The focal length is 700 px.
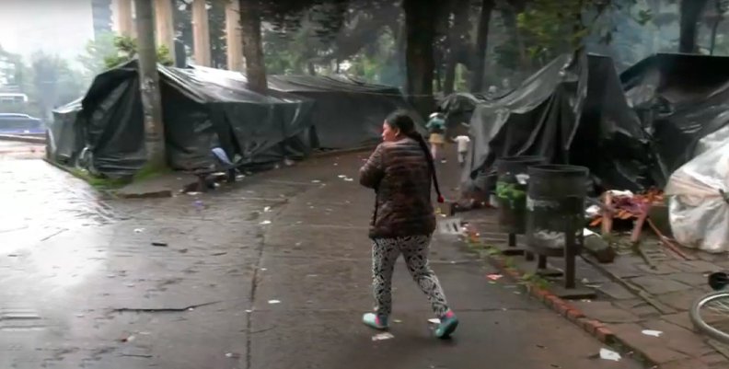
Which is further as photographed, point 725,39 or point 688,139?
point 725,39

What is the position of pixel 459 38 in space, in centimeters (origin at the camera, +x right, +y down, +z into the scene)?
(338, -519, 2489)

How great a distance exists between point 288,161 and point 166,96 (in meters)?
3.32

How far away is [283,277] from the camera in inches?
261

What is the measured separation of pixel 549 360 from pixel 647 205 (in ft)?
13.7

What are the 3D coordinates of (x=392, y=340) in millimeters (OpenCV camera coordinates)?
(198, 1105, 4953)

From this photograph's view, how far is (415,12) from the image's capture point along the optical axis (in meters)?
23.2

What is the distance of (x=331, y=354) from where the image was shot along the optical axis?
468 centimetres

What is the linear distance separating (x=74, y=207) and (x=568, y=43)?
7.86 meters

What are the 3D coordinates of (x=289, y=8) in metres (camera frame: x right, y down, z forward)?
(-2.22, -5.21, 20.80)

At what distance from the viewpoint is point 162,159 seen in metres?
14.0

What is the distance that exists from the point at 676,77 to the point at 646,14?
294 cm

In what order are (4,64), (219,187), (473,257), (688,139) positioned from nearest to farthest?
(473,257)
(688,139)
(219,187)
(4,64)

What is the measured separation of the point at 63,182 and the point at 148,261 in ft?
26.2

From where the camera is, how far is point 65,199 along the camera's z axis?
11875mm

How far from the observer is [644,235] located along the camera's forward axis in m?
8.10

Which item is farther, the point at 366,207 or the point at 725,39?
the point at 725,39

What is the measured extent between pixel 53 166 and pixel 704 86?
14.6m

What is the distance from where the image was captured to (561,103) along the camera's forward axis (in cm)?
962

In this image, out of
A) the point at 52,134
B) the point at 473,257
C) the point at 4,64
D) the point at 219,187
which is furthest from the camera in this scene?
the point at 4,64

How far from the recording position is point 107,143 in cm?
1489

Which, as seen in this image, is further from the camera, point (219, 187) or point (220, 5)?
point (220, 5)

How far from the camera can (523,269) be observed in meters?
6.67
